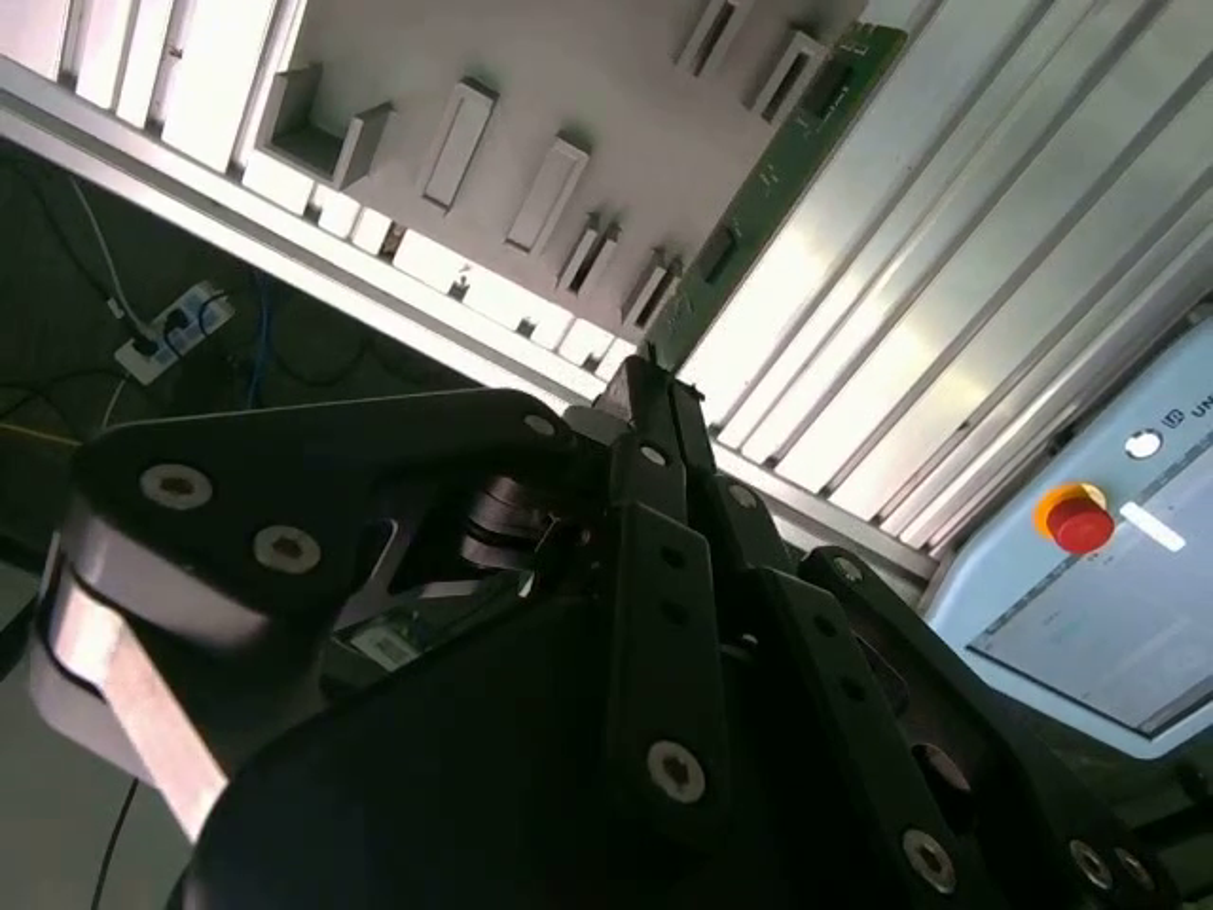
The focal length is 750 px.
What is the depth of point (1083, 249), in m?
0.366
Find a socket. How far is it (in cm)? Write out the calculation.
Location: (144, 368)
Edges: (159, 314), (189, 350)
Apparent size = √((189 - 159)² + (350 - 314)²) = 47 px
Actual size ≈ 7.5 cm
Depth = focal length × actual size / apparent size = 750 × 7.5 / 47 = 119.7 cm
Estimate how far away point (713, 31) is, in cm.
30.6
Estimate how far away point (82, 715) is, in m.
0.081
